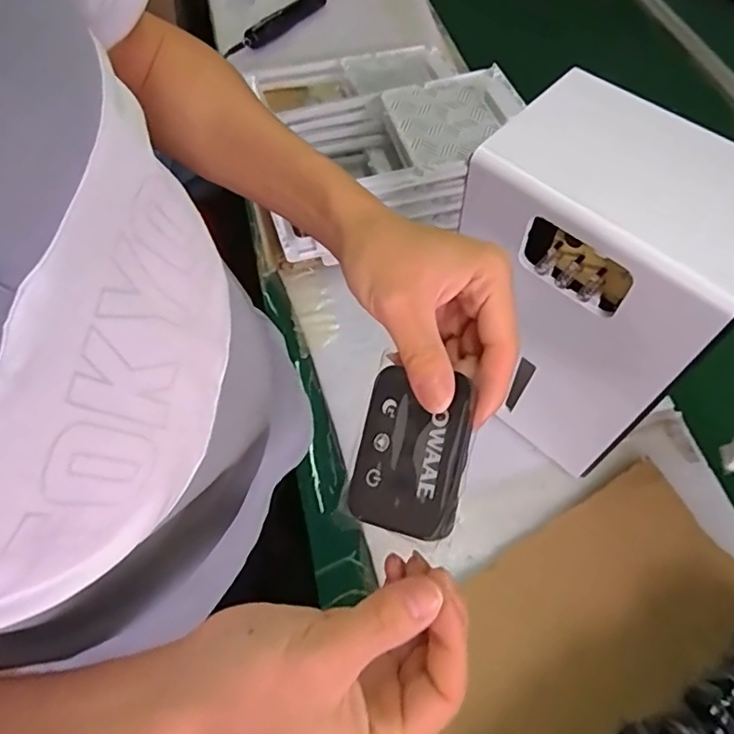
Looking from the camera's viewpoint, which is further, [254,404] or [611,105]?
[611,105]

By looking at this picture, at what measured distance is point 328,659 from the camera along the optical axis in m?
0.248

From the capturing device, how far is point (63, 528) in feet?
0.785

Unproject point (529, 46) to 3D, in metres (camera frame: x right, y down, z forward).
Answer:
(0.401, -0.788, 1.341)

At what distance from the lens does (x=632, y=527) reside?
2.067 ft

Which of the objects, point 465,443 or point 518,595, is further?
point 518,595

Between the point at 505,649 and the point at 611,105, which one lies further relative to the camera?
the point at 505,649

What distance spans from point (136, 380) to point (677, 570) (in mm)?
575

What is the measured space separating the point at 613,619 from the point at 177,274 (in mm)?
561

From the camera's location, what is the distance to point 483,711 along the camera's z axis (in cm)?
59.0

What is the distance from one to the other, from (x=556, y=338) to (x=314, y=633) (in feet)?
1.094

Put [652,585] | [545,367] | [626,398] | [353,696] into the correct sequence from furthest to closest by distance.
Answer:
[652,585] > [545,367] > [626,398] > [353,696]

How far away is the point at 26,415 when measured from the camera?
0.204m

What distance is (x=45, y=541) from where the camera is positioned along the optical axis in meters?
0.236

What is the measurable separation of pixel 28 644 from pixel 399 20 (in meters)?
1.155

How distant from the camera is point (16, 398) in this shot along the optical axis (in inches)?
7.85

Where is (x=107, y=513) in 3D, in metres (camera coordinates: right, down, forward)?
(-0.113, 0.063, 0.257)

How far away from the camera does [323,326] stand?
2.484 feet

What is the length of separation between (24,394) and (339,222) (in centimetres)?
18.4

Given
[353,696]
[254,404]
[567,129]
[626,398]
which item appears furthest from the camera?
[626,398]

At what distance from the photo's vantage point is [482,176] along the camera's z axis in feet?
1.350

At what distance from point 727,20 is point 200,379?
1460mm

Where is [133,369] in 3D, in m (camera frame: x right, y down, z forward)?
(-0.102, 0.001, 0.251)
